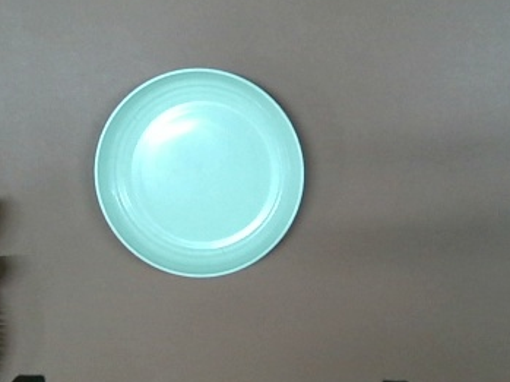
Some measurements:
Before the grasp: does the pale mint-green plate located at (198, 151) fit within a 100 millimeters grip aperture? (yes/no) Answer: No
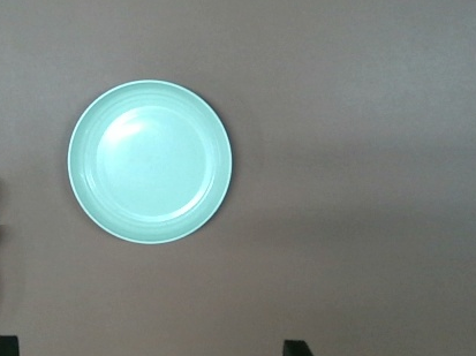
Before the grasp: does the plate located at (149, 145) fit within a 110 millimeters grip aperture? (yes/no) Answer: No
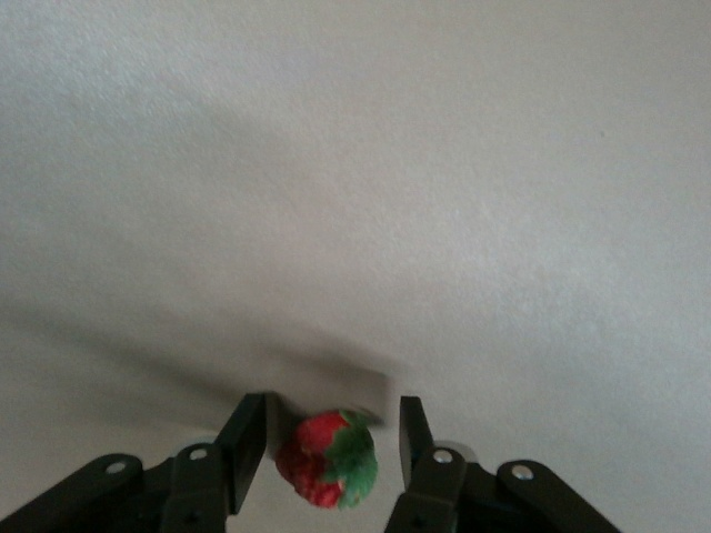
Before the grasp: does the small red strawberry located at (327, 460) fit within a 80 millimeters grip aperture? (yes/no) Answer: Yes
